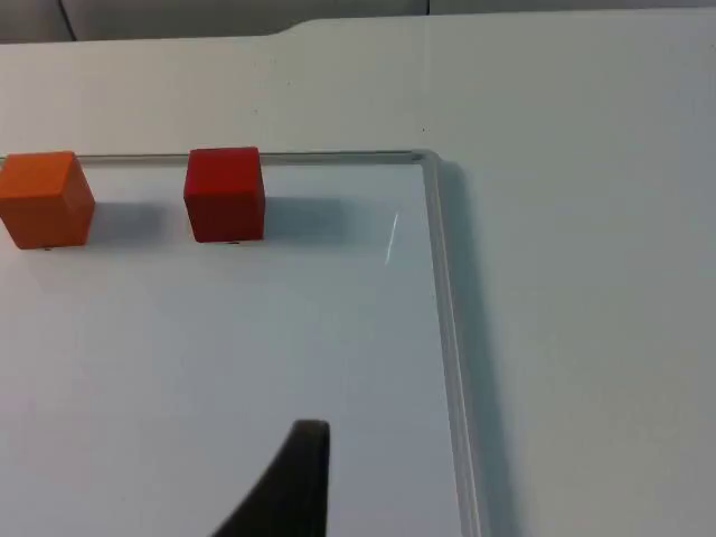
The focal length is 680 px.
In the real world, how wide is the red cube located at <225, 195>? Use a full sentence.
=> To grasp the red cube located at <225, 195>, the gripper must open about 2.2 inches.
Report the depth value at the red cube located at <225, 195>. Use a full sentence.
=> The estimated depth of the red cube located at <225, 195> from the camera is 18.7 inches.
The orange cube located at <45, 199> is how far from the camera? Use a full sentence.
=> The z-distance from the camera to the orange cube located at <45, 199> is 18.7 inches.
